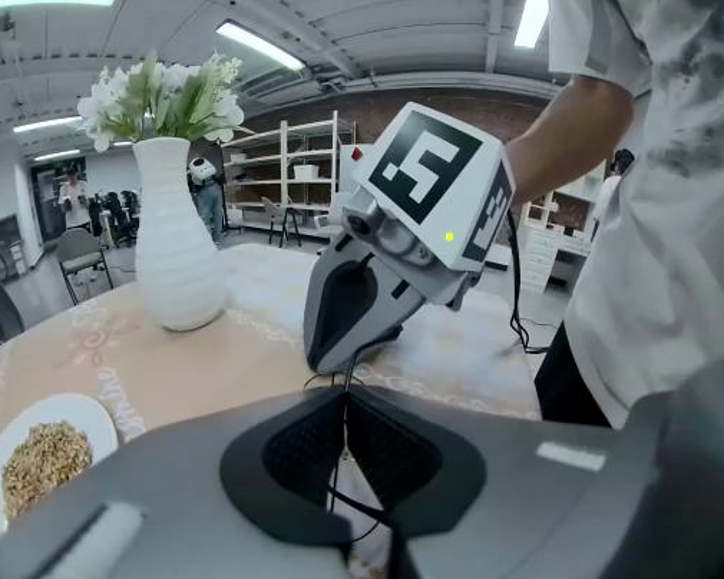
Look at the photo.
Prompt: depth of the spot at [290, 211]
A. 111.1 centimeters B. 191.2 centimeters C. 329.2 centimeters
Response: C

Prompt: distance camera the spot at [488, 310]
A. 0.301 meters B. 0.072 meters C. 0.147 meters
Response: A

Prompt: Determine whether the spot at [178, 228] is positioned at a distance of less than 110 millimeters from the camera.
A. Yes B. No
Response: B

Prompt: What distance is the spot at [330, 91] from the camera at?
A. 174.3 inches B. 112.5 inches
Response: B

